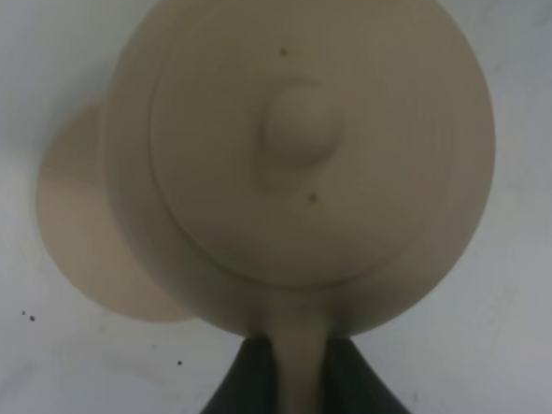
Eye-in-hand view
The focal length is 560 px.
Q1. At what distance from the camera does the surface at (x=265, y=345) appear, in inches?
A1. 4 in

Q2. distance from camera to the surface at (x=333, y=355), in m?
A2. 0.11 m

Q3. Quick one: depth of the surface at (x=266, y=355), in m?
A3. 0.11 m

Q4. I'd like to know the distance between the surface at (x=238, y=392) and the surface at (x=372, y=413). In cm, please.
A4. 2 cm

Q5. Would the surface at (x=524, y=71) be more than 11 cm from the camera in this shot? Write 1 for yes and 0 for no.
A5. 1

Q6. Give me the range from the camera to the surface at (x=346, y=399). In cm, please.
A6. 9 cm

